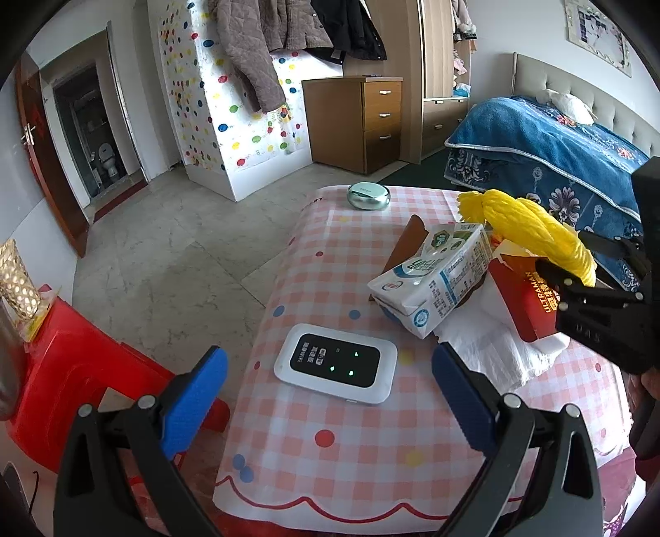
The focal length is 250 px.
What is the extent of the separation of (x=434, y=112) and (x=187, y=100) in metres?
1.523

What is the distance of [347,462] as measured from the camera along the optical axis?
5.97 inches

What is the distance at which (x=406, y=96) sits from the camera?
1195 millimetres

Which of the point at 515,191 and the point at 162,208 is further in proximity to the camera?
the point at 162,208

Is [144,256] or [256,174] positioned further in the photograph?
[256,174]

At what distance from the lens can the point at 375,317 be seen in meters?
0.242

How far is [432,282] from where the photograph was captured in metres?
0.176

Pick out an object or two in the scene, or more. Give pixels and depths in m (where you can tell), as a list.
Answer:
- brown wrapper (406, 240): 0.292 m
- net (532, 231)
- milk carton (433, 277): 0.176 m
- red stool (78, 372)
- round green tin (368, 195): 0.362 m
- checked table (351, 455): 0.156 m

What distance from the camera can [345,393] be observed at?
0.579 ft

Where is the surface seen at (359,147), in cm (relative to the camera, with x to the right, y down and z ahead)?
(16.8, -72.7, 126.4)

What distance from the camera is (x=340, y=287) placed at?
0.894ft

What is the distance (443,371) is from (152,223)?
1.786m

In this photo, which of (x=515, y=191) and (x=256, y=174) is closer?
(x=515, y=191)

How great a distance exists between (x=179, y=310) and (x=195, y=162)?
3.731 ft

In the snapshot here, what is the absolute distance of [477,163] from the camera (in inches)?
19.83

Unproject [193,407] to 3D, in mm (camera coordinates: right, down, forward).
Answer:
(-49, 46, 74)

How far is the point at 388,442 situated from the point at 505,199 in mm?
236

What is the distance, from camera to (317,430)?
0.172 m
